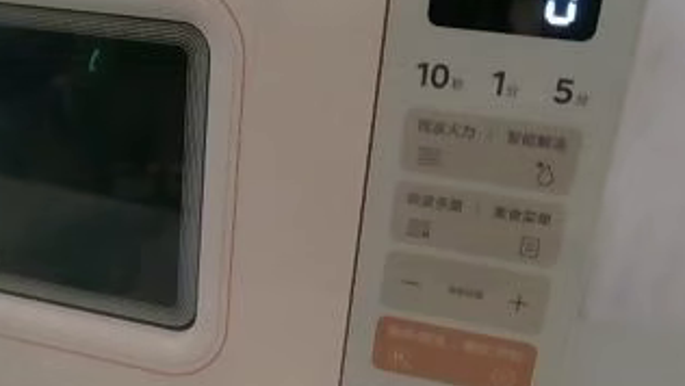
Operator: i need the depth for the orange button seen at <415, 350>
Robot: I'd say 32.3 cm.
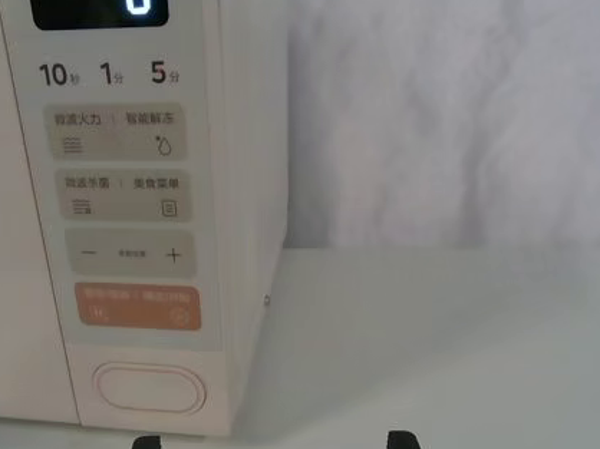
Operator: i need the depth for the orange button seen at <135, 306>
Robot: I'd say 25.7 cm.
